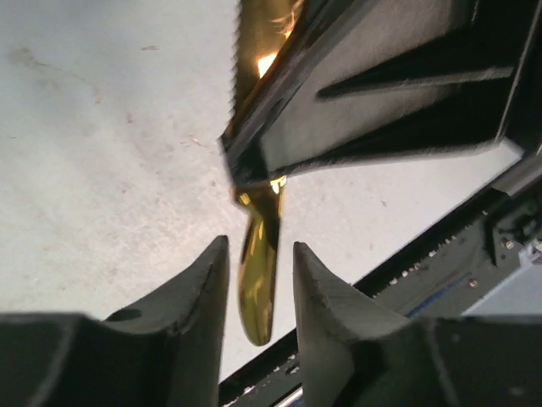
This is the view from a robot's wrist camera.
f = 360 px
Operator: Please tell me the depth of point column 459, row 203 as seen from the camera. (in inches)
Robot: around 13in
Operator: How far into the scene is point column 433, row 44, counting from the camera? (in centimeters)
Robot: around 10cm
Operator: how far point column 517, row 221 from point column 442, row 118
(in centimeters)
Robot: around 33cm
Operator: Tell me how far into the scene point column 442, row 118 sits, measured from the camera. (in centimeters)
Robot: around 11cm
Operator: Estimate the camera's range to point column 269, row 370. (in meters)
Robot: around 0.33m
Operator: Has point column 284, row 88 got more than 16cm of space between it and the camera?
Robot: no
